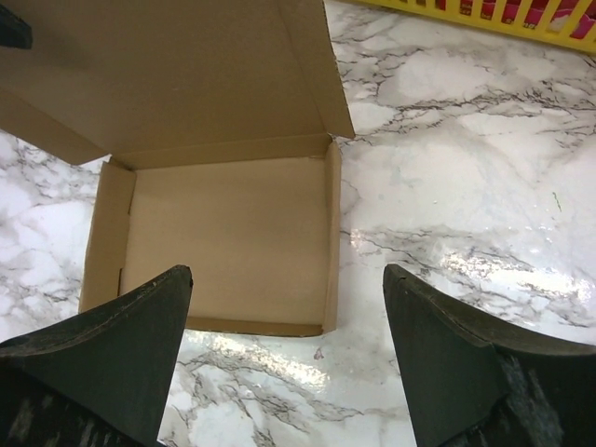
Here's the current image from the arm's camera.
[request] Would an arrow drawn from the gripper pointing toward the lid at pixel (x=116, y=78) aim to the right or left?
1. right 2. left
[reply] 2
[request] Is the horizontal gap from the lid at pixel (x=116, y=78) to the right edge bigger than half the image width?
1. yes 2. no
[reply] 1
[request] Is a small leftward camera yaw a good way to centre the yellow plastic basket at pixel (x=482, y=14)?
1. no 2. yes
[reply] 1
